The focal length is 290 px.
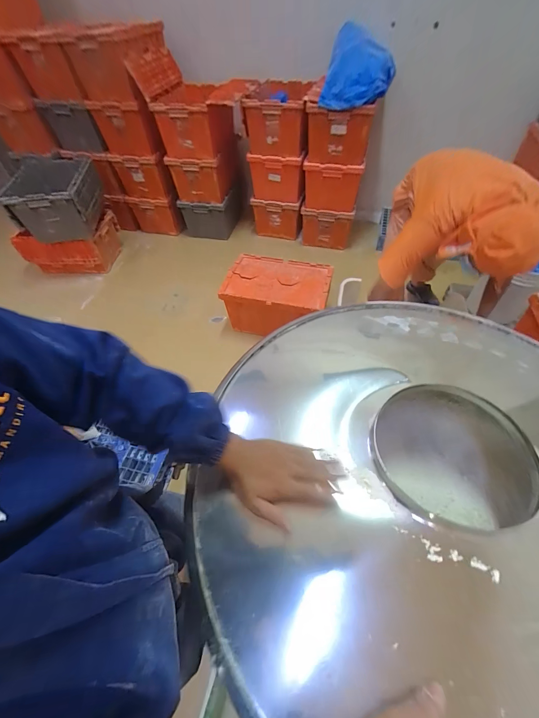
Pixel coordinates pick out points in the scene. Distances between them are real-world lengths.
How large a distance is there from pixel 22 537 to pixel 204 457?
234mm

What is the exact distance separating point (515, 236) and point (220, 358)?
1.75 metres

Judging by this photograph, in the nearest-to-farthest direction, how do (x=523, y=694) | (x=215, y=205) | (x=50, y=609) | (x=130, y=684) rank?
(x=50, y=609) → (x=130, y=684) → (x=523, y=694) → (x=215, y=205)

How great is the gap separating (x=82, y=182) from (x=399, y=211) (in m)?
1.98

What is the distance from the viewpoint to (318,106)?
1.89 metres

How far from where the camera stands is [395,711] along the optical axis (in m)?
0.28

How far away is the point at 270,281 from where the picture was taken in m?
1.77

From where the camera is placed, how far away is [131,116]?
2025 millimetres

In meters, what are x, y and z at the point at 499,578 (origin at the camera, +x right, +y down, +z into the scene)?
(0.263, 0.251, 0.330)

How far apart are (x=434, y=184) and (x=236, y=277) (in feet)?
3.59

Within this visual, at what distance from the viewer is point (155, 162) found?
7.618 feet

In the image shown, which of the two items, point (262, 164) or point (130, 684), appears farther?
point (262, 164)

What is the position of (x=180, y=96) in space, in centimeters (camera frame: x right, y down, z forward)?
(-63.0, -186.7, 205.0)

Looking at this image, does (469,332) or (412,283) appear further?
(412,283)

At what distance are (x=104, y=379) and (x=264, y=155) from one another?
2.53 meters

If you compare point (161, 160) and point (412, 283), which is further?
point (161, 160)

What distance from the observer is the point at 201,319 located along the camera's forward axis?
218.8 centimetres

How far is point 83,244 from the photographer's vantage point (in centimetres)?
217.1

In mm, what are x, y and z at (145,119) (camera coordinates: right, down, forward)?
(-870, -1682, 2023)

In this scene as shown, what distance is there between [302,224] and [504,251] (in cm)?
207.2

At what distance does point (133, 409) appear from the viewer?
0.35 m

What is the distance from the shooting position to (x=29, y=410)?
215 millimetres

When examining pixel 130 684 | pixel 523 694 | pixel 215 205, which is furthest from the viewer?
pixel 215 205
